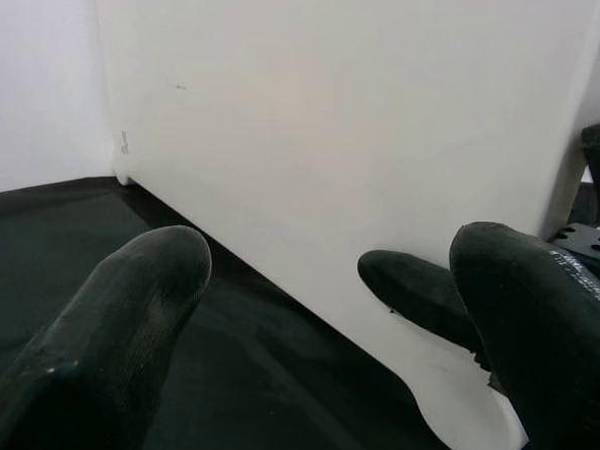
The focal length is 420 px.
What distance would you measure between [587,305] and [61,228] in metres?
0.442

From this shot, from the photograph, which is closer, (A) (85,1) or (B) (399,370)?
(B) (399,370)

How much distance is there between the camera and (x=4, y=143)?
0.427m

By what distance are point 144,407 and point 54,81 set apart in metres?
0.470

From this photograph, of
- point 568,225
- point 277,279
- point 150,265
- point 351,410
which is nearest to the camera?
point 150,265

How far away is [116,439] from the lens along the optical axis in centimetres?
6.0

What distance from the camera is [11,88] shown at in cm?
41.3

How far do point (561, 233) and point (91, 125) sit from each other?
474 millimetres

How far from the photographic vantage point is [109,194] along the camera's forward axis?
0.477m

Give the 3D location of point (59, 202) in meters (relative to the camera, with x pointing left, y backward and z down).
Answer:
(0.266, -0.450, -0.025)

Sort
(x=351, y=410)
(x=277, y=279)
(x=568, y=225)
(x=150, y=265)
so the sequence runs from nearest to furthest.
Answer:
(x=150, y=265)
(x=568, y=225)
(x=351, y=410)
(x=277, y=279)

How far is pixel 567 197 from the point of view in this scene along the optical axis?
0.522 ft

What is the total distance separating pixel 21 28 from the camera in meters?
0.399

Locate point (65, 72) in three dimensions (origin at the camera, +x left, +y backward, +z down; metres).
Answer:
(0.251, -0.433, -0.163)

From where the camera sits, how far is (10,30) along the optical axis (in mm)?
396

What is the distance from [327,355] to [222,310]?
3.47 inches

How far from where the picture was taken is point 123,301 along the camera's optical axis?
2.55 inches

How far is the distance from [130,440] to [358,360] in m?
0.213

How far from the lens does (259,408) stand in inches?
9.05

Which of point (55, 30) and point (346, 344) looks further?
point (55, 30)

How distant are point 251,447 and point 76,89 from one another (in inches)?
16.39

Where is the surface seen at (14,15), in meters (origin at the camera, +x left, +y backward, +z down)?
(0.278, -0.393, -0.204)

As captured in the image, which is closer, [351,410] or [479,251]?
[479,251]
